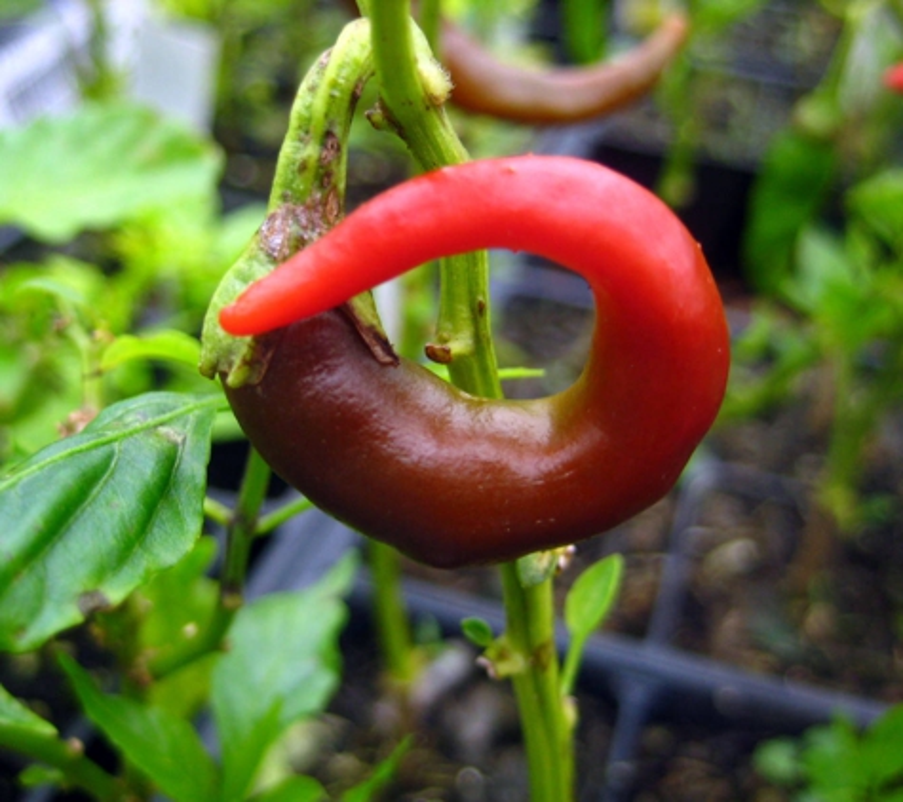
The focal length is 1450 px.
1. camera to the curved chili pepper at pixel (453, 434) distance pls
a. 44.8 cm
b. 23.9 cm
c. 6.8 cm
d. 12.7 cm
d
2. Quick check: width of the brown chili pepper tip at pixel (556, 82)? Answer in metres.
0.009 m.
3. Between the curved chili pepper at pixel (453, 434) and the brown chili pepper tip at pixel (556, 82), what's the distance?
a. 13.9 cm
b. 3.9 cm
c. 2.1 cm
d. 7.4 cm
a
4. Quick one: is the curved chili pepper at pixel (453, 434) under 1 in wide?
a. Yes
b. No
b
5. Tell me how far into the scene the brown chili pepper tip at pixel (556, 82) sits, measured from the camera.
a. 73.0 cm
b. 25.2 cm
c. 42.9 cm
b
